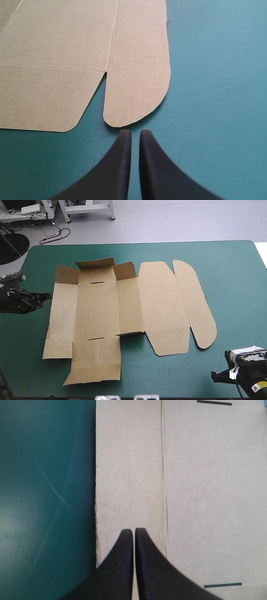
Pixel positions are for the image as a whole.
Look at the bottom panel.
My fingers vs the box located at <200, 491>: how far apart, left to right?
Right by 10.1 cm

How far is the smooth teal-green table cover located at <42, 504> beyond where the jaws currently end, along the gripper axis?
Around 14.2 cm

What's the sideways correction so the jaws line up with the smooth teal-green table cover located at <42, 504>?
Left by 11.5 cm

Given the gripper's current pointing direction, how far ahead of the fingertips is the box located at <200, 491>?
Around 18.3 cm

